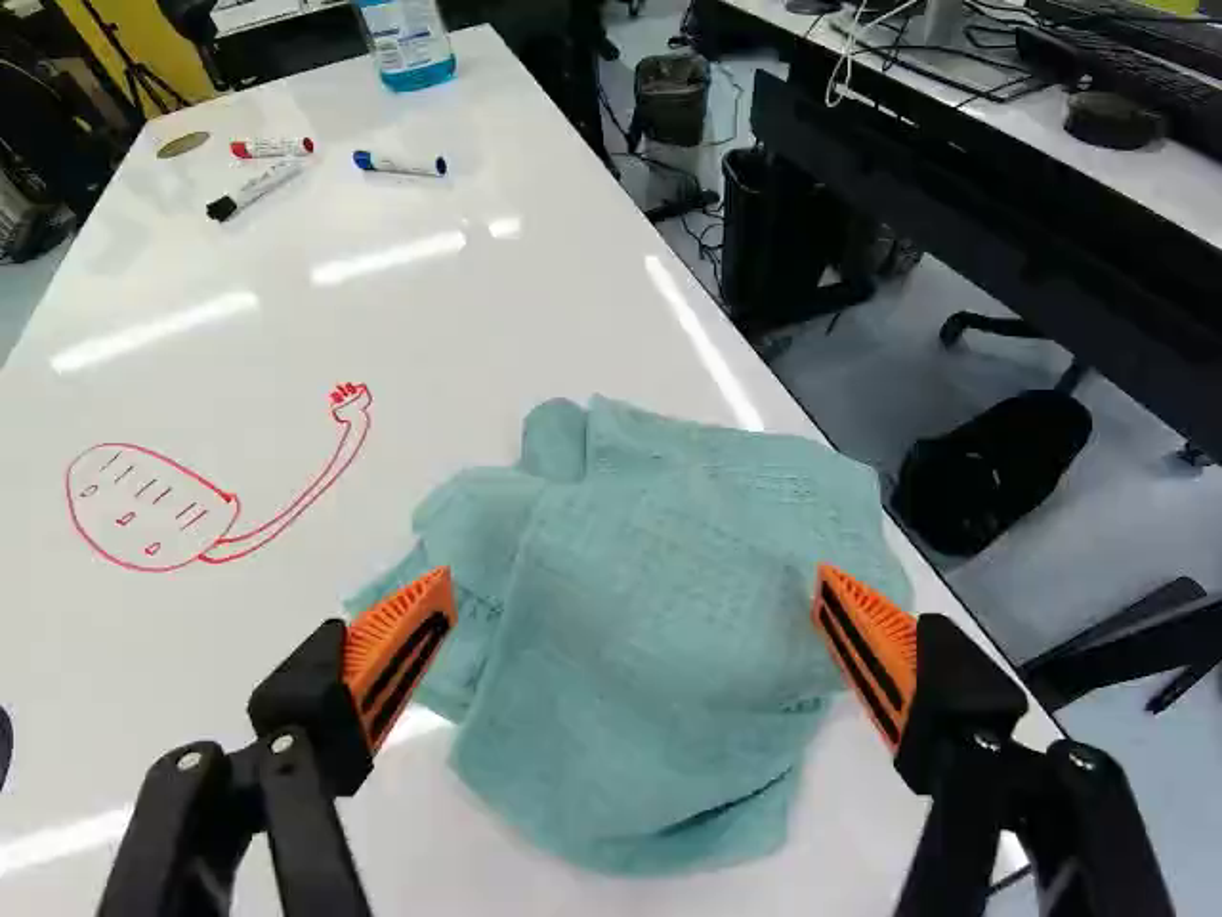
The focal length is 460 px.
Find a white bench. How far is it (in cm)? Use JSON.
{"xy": [556, 308], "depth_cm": 35.2}
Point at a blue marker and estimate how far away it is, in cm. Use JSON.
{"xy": [403, 167], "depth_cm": 49.2}
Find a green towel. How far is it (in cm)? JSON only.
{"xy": [650, 633], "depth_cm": 16.3}
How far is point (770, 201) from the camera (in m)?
1.140
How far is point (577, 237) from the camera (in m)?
0.404
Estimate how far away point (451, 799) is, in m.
0.180
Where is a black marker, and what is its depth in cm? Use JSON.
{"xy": [254, 188], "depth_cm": 49.2}
